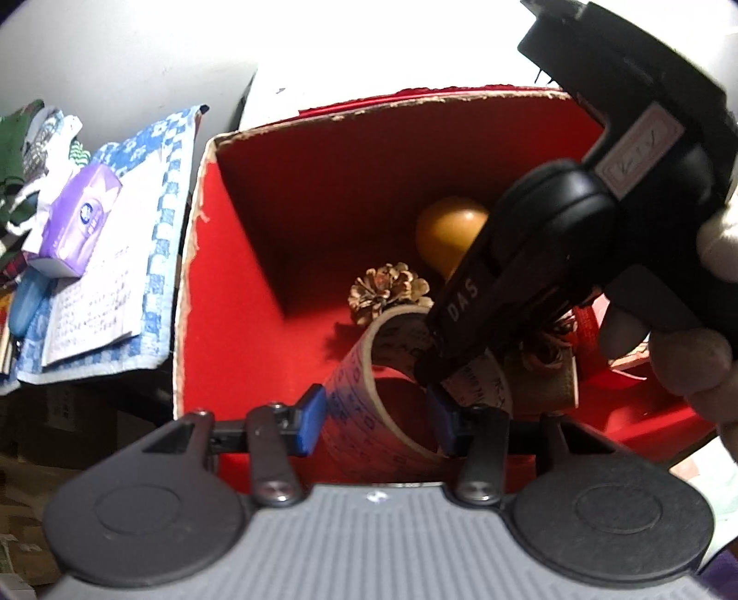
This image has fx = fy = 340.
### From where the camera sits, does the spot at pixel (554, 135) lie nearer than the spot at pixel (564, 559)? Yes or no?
no

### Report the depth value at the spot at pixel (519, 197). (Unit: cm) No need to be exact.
Depth: 7 cm.

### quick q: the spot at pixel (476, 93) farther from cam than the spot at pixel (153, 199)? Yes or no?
no

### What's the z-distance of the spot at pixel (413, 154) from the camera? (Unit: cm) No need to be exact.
Maybe 18 cm.

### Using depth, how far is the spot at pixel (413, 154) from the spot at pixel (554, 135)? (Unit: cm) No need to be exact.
The distance is about 9 cm.

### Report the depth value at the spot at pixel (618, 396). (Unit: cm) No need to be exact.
Roughly 20 cm.

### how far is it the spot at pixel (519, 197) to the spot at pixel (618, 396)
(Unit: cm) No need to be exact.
They're about 21 cm apart.

